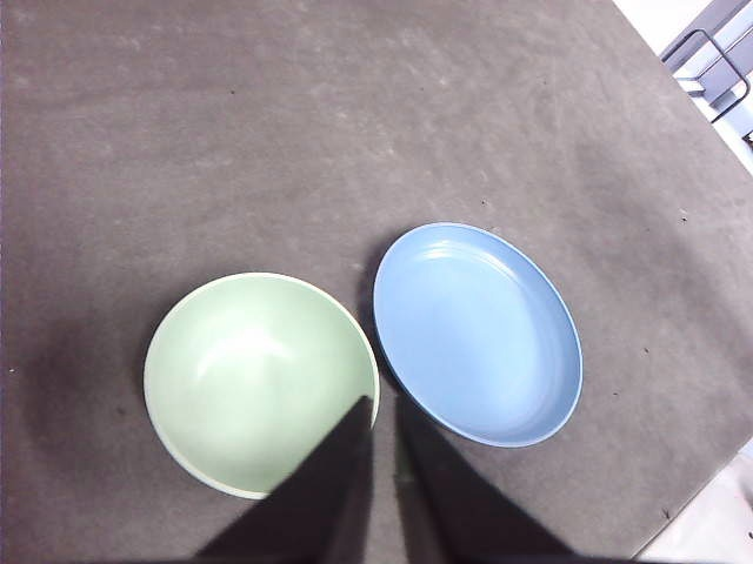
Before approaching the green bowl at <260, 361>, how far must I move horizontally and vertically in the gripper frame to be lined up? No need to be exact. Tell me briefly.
It's 3 inches left and 4 inches down.
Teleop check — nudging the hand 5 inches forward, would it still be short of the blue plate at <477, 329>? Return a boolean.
True
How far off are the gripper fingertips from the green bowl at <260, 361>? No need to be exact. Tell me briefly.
My estimate: 11 inches.
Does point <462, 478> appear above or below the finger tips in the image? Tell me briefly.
Point <462, 478> appears below the finger tips in the image.
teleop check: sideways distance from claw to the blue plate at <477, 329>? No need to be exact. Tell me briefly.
It comes to 3 inches right.
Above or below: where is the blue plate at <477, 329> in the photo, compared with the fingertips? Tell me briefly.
In the photo, the blue plate at <477, 329> is above the fingertips.
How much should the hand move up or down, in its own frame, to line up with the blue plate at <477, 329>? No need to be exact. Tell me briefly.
Move the gripper 5 inches down.
